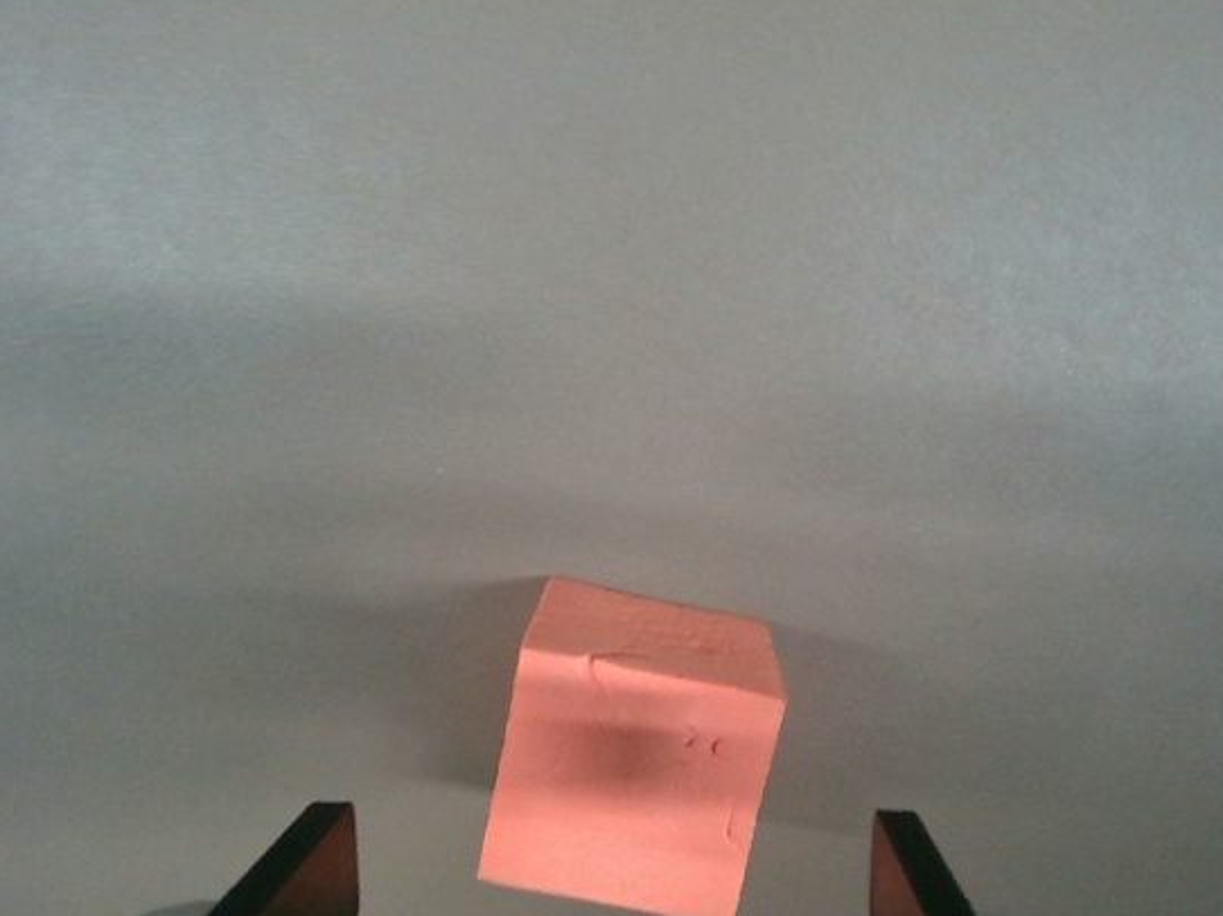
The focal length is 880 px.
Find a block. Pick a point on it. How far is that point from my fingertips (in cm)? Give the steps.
Where the fingertips would meet: pixel (615, 859), depth ≈ 16.4 cm
Block: pixel (646, 716), depth ≈ 19.7 cm
Ahead = object depth - fingertip depth = 19.7 - 16.4 = 3.3 cm
Right of the fingertips ≈ 0.5 cm
Down from the fingertips ≈ -2.0 cm
Distance = sqrt(ahead^2 + right^2 + down^2) = sqrt(3.3^2 + 0.5^2 + (-2.0)^2) = 3.9 cm
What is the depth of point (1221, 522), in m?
0.242
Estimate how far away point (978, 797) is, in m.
0.261
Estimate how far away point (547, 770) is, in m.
0.199
